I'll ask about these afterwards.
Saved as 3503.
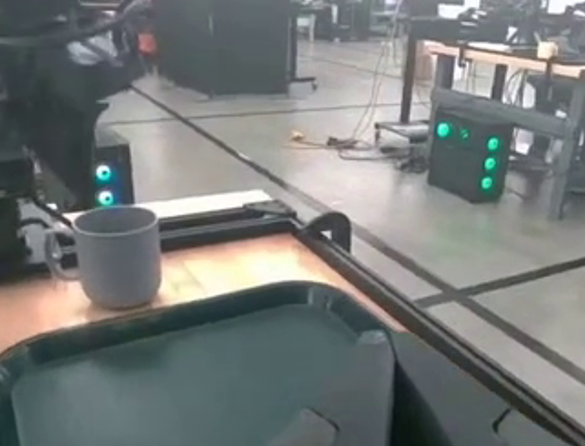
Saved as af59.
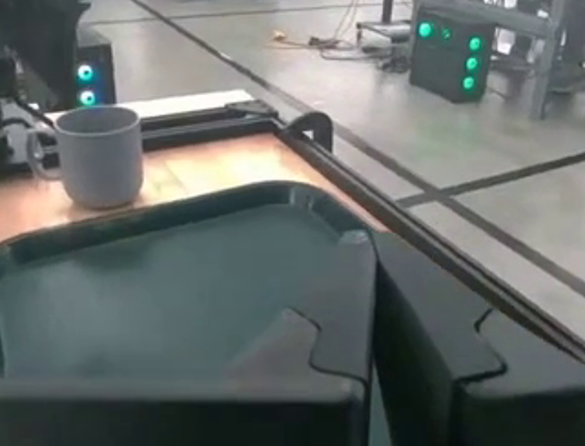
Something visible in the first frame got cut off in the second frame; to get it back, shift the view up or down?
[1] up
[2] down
1
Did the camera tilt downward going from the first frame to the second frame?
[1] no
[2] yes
2
